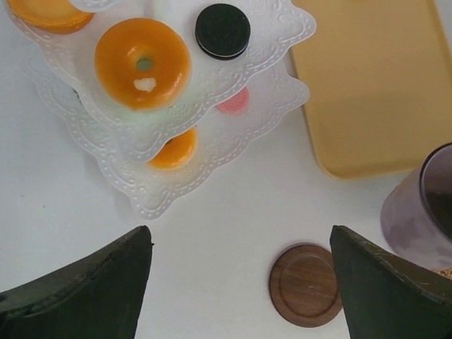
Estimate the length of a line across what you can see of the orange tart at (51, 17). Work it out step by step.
Real size: about 5.0 cm
Edge pixels: (18, 17), (92, 17)
Size in pixels = 92 - 18 = 74 px
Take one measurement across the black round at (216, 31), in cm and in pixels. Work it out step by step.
Real size: about 4.5 cm
Edge pixels: (195, 31), (250, 31)
Size in pixels = 250 - 195 = 55 px
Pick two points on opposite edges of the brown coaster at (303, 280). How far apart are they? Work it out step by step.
Real size: about 8.9 cm
Edge pixels: (295, 246), (311, 327)
Size in pixels = sqrt((311 - 295)^2 + (327 - 246)^2) = 83 px
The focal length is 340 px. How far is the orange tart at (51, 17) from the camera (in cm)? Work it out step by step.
Distance from the camera = focal length * real size / size in pixels = 340 * 5.0 / 74 = 23.0 cm
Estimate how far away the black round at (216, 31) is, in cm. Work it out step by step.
Distance from the camera = focal length * real size / size in pixels = 340 * 4.5 / 55 = 27.8 cm
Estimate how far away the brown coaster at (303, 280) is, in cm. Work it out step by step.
Distance from the camera = focal length * real size / size in pixels = 340 * 8.9 / 83 = 36.5 cm
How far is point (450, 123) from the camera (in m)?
0.452
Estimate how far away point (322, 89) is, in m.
0.437
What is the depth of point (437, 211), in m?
0.324
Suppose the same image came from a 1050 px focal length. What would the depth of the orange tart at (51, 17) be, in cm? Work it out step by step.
Distance from the camera = focal length * real size / size in pixels = 1050 * 5.0 / 74 = 70.9 cm
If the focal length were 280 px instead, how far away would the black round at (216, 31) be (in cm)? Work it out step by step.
Distance from the camera = focal length * real size / size in pixels = 280 * 4.5 / 55 = 22.9 cm
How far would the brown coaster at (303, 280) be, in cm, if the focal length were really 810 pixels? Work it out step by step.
Distance from the camera = focal length * real size / size in pixels = 810 * 8.9 / 83 = 86.9 cm
